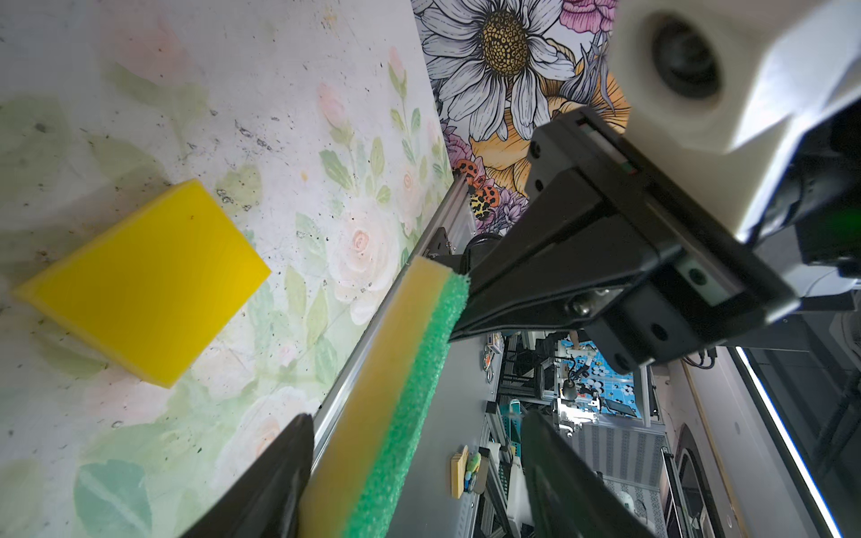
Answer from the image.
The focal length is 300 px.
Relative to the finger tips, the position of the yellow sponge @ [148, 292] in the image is higher.
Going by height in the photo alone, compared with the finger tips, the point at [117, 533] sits lower.
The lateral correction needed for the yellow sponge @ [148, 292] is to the left.
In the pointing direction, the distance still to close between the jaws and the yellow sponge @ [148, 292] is 68 millimeters.
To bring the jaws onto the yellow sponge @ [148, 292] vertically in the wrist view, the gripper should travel 5 millimeters up.
